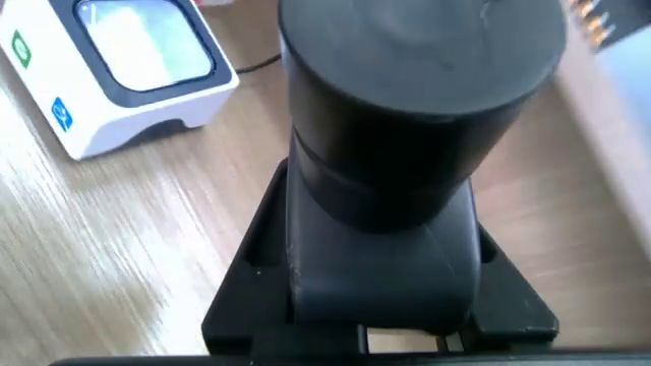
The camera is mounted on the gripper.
Q: please estimate depth for the surface at <93, 267>
(a) 106mm
(b) 55mm
(c) 204mm
A: c
Q: Compare the depth of the surface at <508, 228> and the surface at <32, 77>. Which is farther?
(a) the surface at <32, 77>
(b) the surface at <508, 228>
A: b
Q: Work out how far the surface at <93, 267> is from the surface at <32, 77>.
(a) 35mm
(b) 65mm
(c) 123mm
A: c
Q: Looking at this photo, what's the depth of the surface at <490, 198>?
(a) 235mm
(b) 480mm
(c) 1998mm
(d) 980mm
A: b
Q: Does the surface at <257, 44> fall at a range of less than 820mm from the camera?
(a) Yes
(b) No
A: a
Q: Calculate the distance from the surface at <131, 221> to the surface at <508, 228>.
(a) 475mm
(b) 238mm
A: a
Q: Find the distance between the surface at <131, 221> and the camera.
(a) 228mm
(b) 493mm
(c) 106mm
(d) 1062mm
A: a
Q: Kindly provide the distance between the surface at <257, 44> and the surface at <164, 34>.
(a) 179mm
(b) 106mm
A: a
